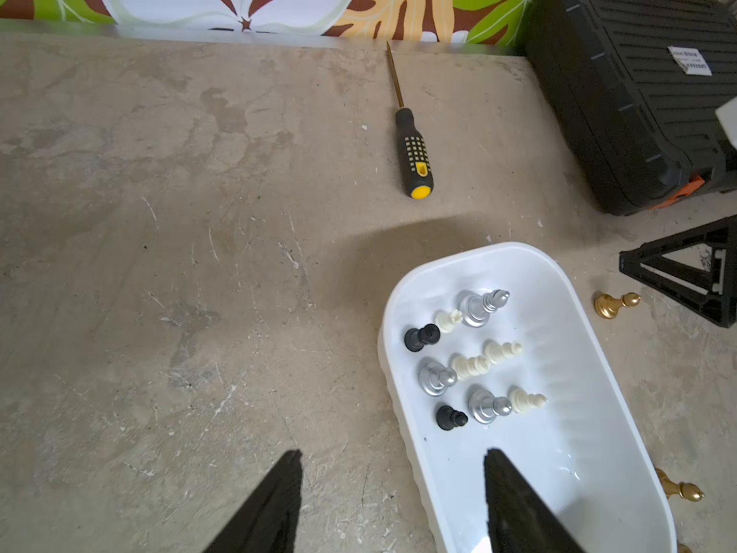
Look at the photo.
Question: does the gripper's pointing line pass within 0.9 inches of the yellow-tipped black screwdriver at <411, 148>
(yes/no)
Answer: no

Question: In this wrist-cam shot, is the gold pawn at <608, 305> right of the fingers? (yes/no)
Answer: yes

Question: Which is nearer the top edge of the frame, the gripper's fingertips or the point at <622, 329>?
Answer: The point at <622, 329>.

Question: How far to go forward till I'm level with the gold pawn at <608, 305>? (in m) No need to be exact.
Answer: About 0.23 metres.

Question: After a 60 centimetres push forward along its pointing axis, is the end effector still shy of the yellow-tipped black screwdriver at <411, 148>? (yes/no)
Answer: no

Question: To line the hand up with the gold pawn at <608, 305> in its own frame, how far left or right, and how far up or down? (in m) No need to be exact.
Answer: 0.22 metres to the right, then 0.08 metres down.

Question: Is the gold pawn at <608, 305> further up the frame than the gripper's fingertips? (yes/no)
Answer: Yes.

